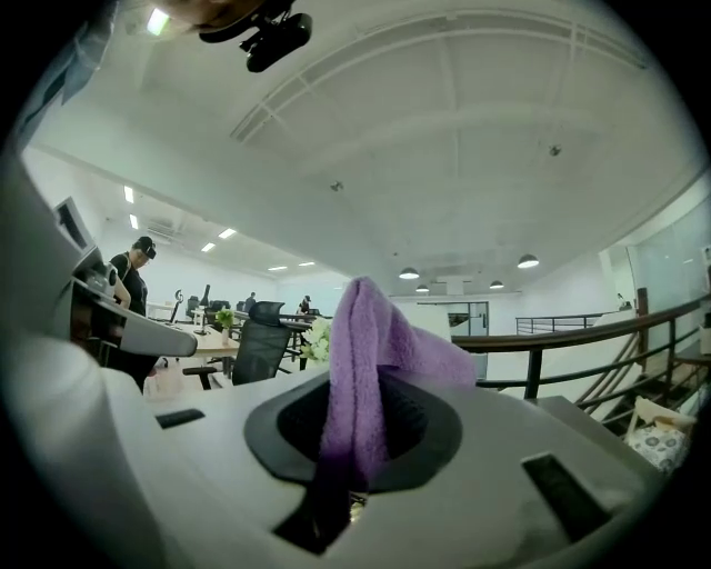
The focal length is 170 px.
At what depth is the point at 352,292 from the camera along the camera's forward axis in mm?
103

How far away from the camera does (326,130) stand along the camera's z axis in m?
1.931

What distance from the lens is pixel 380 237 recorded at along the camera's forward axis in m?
4.473

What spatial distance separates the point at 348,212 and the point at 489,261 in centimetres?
492.4

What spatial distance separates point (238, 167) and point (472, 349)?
124.27 inches

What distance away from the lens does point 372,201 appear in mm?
3302

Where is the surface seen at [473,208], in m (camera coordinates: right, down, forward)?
(2.506, -1.560, 2.995)

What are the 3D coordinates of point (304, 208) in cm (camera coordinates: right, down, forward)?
(-96.1, -134.5, 287.5)

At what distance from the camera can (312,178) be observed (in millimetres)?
2816

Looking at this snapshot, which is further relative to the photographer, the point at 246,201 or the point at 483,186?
the point at 483,186

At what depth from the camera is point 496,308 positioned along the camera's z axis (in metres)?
5.518

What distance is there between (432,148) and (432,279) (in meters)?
4.632

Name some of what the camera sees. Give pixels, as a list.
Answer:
- purple cloth (367, 362)

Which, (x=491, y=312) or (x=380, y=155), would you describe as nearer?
(x=380, y=155)

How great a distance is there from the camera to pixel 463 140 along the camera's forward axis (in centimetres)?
177.8

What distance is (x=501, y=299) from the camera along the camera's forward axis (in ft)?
17.997

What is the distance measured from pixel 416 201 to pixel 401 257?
2.395 metres
